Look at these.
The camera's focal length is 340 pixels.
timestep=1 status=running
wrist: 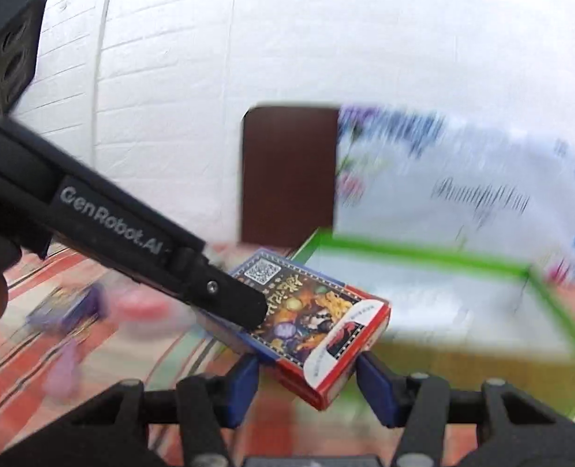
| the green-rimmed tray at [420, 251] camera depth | 39.4 cm. |
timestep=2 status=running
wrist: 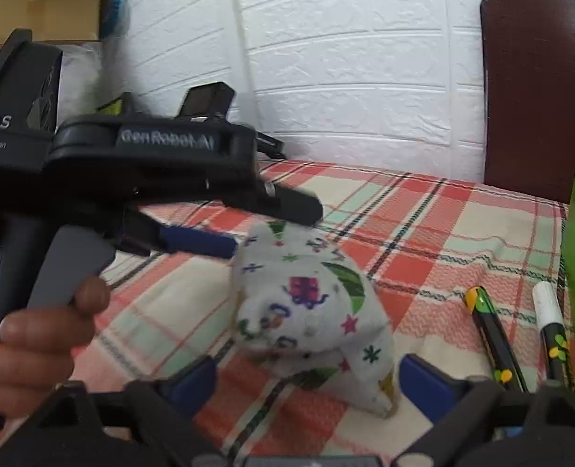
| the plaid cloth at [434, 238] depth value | 28.9 cm. |
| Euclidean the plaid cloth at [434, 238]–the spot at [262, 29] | 43.0 cm. |
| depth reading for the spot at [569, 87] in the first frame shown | 43.4 cm. |
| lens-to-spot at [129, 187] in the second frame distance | 13.1 cm. |
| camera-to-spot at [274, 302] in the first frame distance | 15.3 cm. |
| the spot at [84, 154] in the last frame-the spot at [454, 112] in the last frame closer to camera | The spot at [84, 154] in the last frame. |
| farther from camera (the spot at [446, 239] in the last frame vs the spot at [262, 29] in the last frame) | The spot at [262, 29] in the last frame. |
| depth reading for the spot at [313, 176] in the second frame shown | 46.8 cm. |
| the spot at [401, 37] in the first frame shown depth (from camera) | 50.7 cm. |
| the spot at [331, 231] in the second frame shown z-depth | 32.7 cm. |
